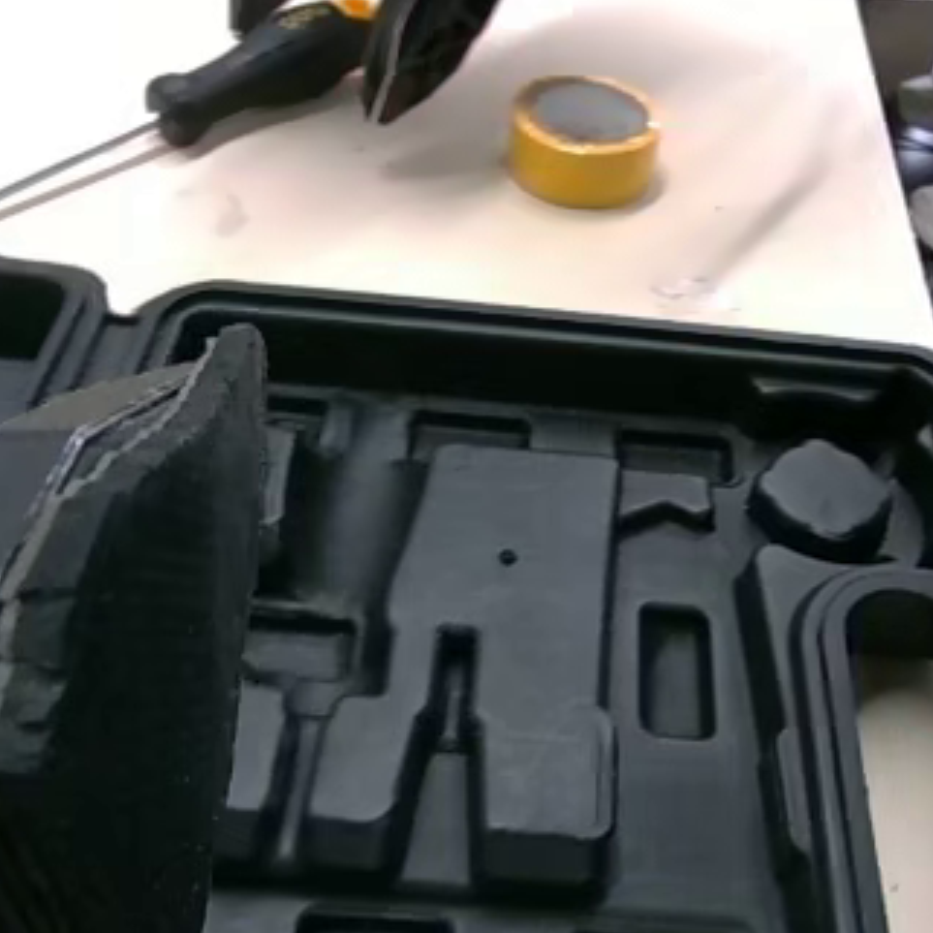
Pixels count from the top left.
sensor-to-screwdriver distance: 37.4 cm
the yellow roll located at (579, 152) breadth: 4.8 cm
true distance the yellow roll located at (579, 152) to the screwdriver located at (297, 56): 10.1 cm
the yellow roll located at (579, 152) camera distance: 35.9 cm
